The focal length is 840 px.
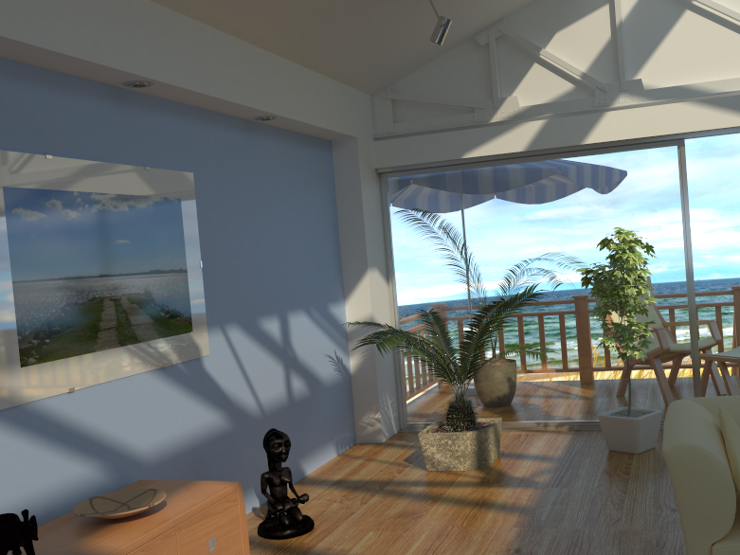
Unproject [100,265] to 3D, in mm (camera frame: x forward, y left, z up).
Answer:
(3613, 1140, 50)

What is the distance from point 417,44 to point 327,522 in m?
3.20

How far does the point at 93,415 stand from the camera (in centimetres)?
351

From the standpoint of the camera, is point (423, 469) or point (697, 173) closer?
point (423, 469)

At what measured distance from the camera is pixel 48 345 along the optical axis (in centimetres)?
329

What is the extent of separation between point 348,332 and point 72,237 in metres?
2.90

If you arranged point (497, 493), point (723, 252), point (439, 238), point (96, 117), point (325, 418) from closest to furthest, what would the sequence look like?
point (96, 117), point (497, 493), point (325, 418), point (439, 238), point (723, 252)

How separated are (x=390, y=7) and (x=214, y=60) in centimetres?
124

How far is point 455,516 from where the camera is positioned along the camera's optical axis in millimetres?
4234

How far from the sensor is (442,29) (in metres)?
4.84

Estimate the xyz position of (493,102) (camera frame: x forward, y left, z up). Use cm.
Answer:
(599, -88, 125)

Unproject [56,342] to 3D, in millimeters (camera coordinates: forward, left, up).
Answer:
(3334, 1224, -254)

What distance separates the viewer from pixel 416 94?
6.24m

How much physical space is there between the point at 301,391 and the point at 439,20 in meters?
2.41

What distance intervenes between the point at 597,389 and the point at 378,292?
1724 millimetres

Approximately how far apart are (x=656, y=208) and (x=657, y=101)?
28.4 inches

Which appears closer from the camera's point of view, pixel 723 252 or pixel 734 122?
pixel 734 122

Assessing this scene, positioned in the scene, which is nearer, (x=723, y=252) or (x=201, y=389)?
(x=201, y=389)

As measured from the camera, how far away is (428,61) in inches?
242

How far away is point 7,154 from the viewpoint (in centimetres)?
317

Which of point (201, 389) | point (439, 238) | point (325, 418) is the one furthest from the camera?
point (439, 238)

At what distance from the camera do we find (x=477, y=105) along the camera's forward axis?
19.8 ft

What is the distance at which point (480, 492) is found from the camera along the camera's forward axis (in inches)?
182
